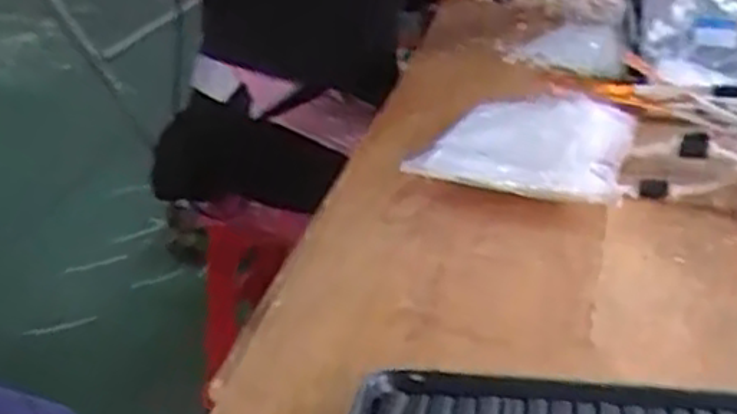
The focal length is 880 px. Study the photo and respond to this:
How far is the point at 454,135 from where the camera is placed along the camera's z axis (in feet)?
3.10

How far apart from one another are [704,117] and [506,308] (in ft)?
1.29

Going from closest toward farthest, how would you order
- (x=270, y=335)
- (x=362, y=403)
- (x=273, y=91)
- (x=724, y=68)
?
(x=362, y=403) < (x=270, y=335) < (x=724, y=68) < (x=273, y=91)

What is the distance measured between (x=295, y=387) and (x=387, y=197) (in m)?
0.32

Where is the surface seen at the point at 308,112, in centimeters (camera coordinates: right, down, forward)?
(-9.1, -14.7, 143.1)

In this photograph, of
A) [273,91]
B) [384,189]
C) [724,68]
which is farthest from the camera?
[273,91]

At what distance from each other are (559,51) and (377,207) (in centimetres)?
60.5

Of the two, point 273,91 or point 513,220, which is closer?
point 513,220

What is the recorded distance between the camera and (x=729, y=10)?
3.558 feet

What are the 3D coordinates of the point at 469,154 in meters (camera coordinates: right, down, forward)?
(0.104, -0.054, 0.898)

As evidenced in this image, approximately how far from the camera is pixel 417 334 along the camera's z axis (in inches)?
25.32

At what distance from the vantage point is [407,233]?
0.80m

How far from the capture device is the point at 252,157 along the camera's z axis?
4.763ft

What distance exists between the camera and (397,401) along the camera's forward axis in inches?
21.84

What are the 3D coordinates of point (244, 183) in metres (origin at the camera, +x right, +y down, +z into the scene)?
(-0.195, -0.037, 1.475)

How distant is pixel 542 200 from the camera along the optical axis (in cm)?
81.1

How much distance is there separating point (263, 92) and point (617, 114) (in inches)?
25.18

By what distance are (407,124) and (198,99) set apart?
552 millimetres

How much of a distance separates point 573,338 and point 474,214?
0.20m

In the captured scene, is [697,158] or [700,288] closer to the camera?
[700,288]

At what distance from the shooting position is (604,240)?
0.79 metres

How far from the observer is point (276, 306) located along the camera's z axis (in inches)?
27.80

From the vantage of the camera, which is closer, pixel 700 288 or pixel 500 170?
pixel 700 288
